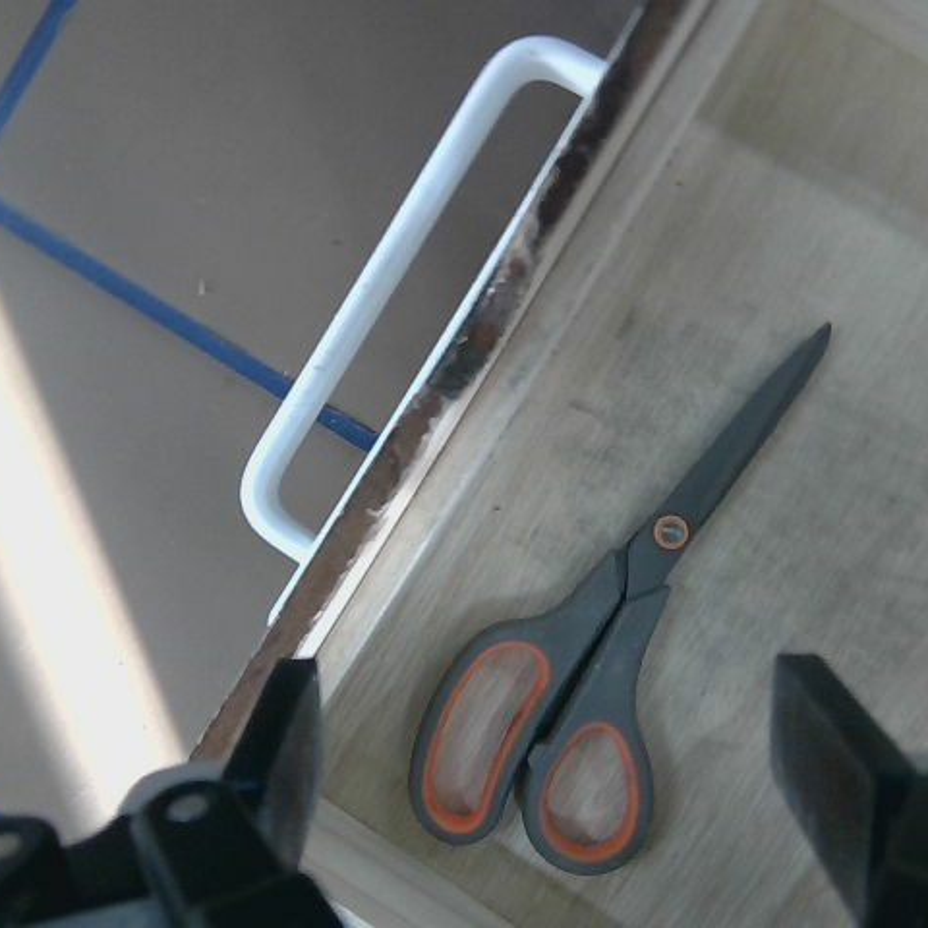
(1) Robot, how far are your fingertips from the scissors located at [538, 691]? Roughly is fine.
Solution: The distance separating the scissors located at [538, 691] from the fingertips is 5in.
(2) Robot, how far are your fingertips from the handle located at [534, 58]? Roughly is fine.
Solution: The distance separating the handle located at [534, 58] from the fingertips is 7in.
